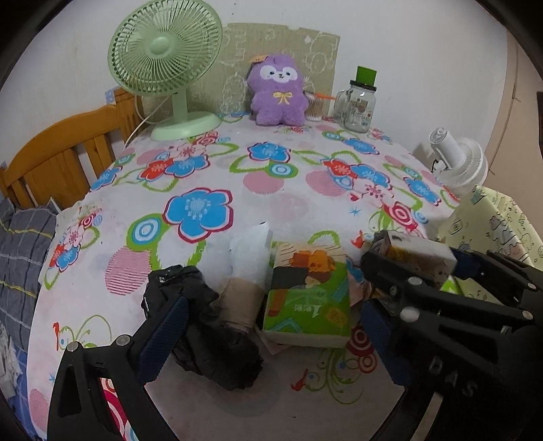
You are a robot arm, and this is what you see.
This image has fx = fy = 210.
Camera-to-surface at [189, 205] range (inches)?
8.9 inches
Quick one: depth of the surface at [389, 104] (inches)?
20.9 inches
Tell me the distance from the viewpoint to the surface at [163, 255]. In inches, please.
7.0 inches
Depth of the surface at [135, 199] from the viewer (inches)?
9.0 inches
